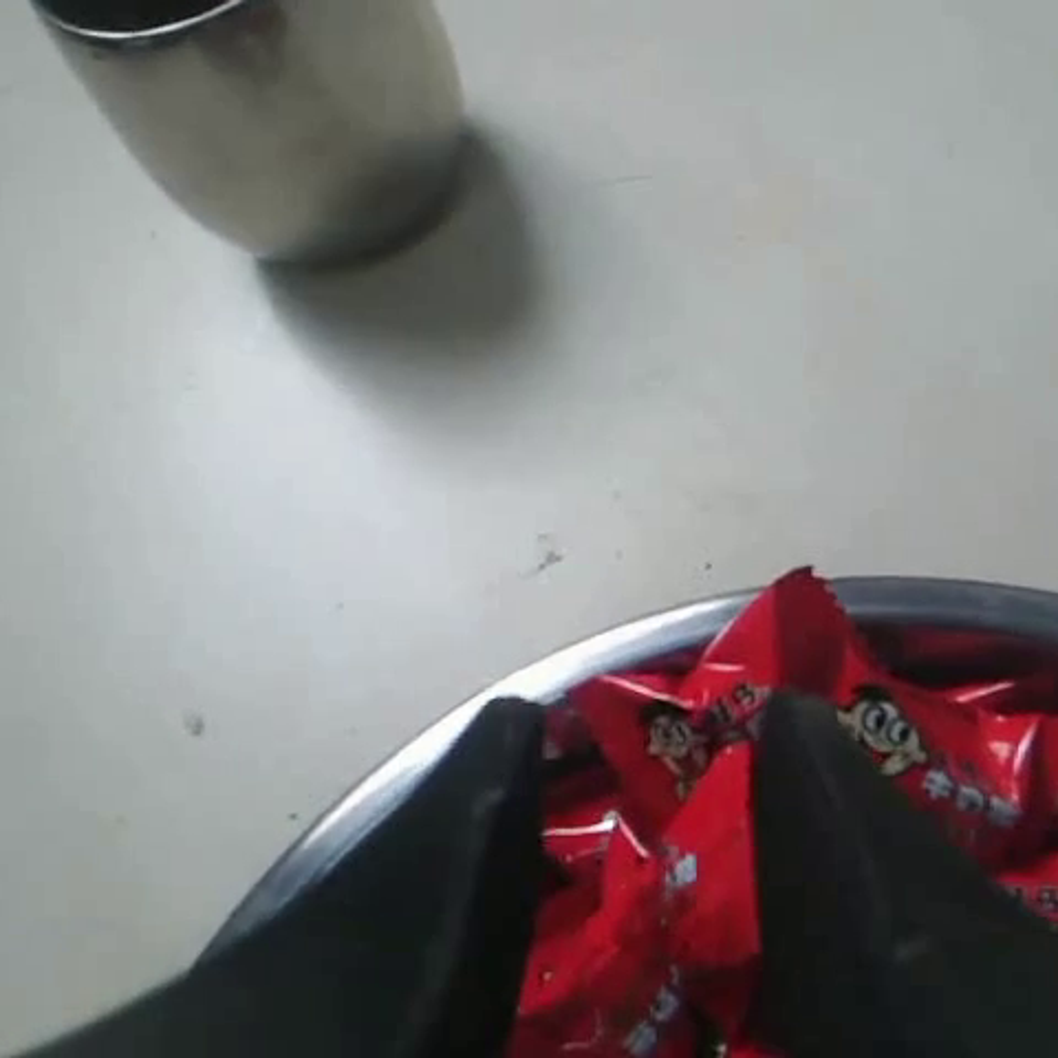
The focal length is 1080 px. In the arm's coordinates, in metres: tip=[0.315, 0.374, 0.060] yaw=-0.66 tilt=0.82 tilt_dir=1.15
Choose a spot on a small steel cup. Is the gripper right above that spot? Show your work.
Small steel cup: at (296, 120)
Where the gripper would land: (699, 809)
Gap right in the image ≈ -0.082 m
Gap up in the image ≈ 0.135 m
Image right, in the arm's axes = (cos(yaw), sin(yaw)) = (cos(-0.66), sin(-0.66)) = (0.790, -0.613)
Image up, in the arm's axes = (-sin(yaw), cos(yaw)) = (0.613, 0.790)
Move = gap right · image right + gap up · image up = -0.082 · (0.790, -0.613) + 0.135 · (0.613, 0.790) = (0.018, 0.157) m
Target = tip + move = (0.315, 0.374) + (0.018, 0.157) = (0.333, 0.531) m
Distance to move = √(0.018² + 0.157²) = 0.158 m
Lined up (within 0.02 m)? 0.158 ≥ 0.02, so no
